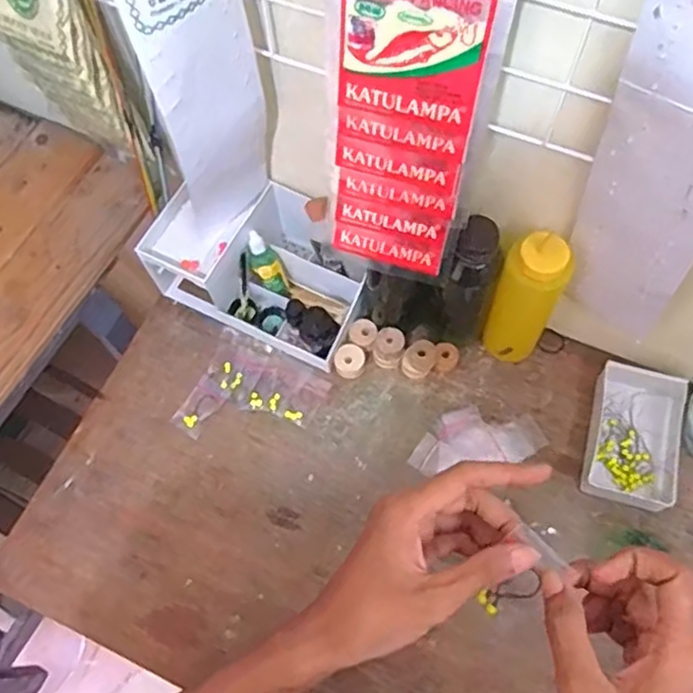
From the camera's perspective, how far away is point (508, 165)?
0.572 m

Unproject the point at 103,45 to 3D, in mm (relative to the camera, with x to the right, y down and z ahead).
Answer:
(-223, -276, 623)

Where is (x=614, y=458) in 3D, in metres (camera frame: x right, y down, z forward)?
(0.279, 0.117, 0.693)

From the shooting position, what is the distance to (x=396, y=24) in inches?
17.28

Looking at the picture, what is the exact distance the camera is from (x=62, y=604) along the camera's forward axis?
66.3cm

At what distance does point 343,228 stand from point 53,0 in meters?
0.312

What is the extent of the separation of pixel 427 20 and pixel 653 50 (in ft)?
0.451

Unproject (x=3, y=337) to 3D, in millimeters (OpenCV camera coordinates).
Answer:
(-354, -9, 694)

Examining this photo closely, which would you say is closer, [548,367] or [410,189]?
[410,189]

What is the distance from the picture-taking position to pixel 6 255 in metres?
0.732

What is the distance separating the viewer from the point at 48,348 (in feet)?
2.371

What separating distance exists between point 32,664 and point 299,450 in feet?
2.265

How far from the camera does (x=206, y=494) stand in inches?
27.54

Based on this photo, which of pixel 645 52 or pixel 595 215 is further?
pixel 595 215

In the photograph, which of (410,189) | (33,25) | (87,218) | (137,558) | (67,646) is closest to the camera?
(410,189)

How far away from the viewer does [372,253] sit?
24.25 inches

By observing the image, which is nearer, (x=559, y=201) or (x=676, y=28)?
(x=676, y=28)

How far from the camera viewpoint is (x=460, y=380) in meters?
0.741

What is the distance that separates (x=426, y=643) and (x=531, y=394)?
281 millimetres

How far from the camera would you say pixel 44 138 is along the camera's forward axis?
80.5 centimetres

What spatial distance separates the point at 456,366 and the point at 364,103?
13.38 inches

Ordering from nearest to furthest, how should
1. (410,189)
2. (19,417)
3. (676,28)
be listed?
(676,28), (410,189), (19,417)

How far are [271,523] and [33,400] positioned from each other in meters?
0.981
